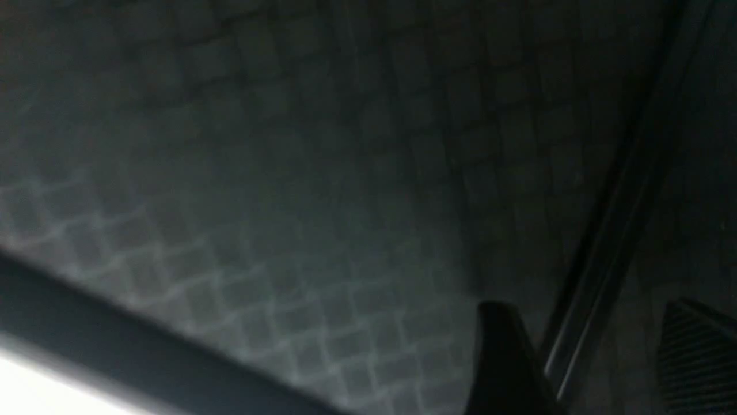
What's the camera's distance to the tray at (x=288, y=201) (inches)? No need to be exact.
The camera is 5 inches from the tray at (x=288, y=201).
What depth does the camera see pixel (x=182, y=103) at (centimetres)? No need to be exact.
Its depth is about 13 centimetres.
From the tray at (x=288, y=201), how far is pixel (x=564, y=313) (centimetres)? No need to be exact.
About 8 centimetres, straight-line.
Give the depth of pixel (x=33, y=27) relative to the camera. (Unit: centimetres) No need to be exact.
Pixel (x=33, y=27) sits about 12 centimetres away.
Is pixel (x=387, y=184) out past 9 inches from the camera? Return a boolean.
False
